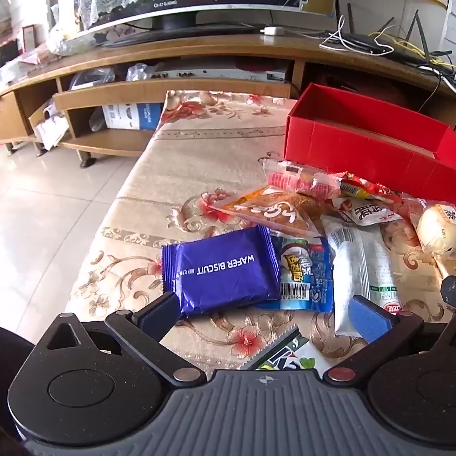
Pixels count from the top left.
(1) Measure the wooden TV stand at (304,48) to the red box at (337,130), straight line. Measure in metres.
Solution: 0.25 meters.
(2) Which is more close to camera, the wooden TV stand or the red box?
Solution: The red box.
(3) How long is the blue snack bag at (230,269), as best you can tell in metres?
Solution: 0.10 meters.
(4) Distance, the blue snack bag at (230,269) to the white packet at (361,263) in metres?
Solution: 0.12 meters.
